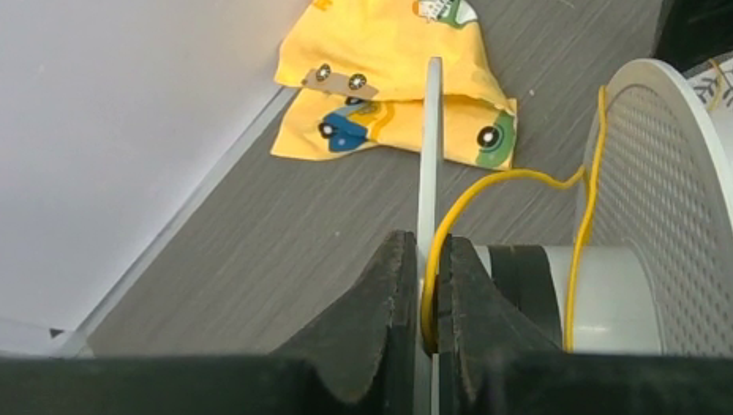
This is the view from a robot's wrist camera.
[request] Which is the closer of the two, the spot at (492, 27) or the spot at (443, 239)?
[reply] spot at (443, 239)
[request] Camera-to-spot at (610, 248) range? Measure in centimetres. Round it. Number only.
[reply] 21
[request] Could you figure out which of the spot at (124, 382) and the spot at (607, 257) is farther away?
[reply] spot at (607, 257)
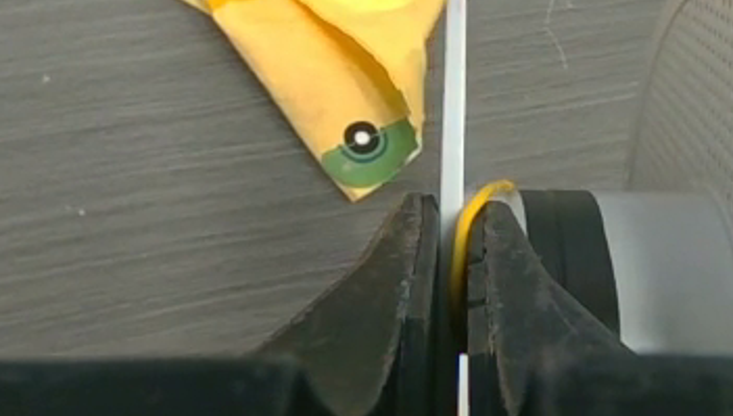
[request] Which is the closer of the two, the spot at (21, 59) or the spot at (527, 262)?
[reply] spot at (527, 262)
[request] Camera-to-spot at (364, 59) range? Measure in centimetres. Round it. Number only.
[reply] 46
[request] Could you figure out which of the spot at (692, 82) and the spot at (420, 57) is farther away?
[reply] spot at (420, 57)
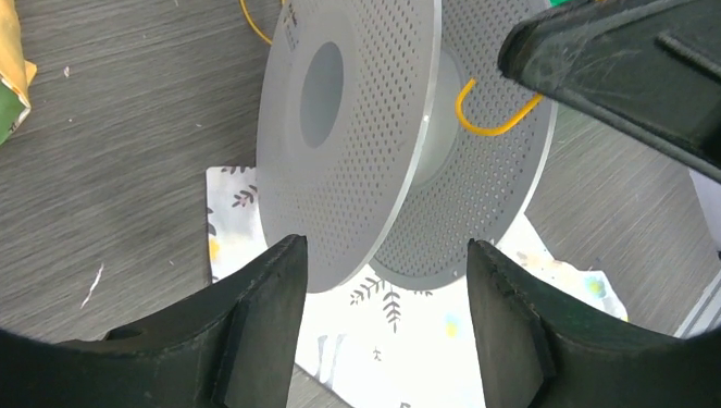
[request] Which is the closer of the two, the spot at (440, 137) or the spot at (272, 379)?
[reply] spot at (272, 379)
[request] Camera-to-spot at (651, 204) range? Measure in centimetres. Round it. Number only.
[reply] 57
[request] Could you figure out which of the spot at (95, 252) and the spot at (576, 37) is farther away?
[reply] spot at (95, 252)
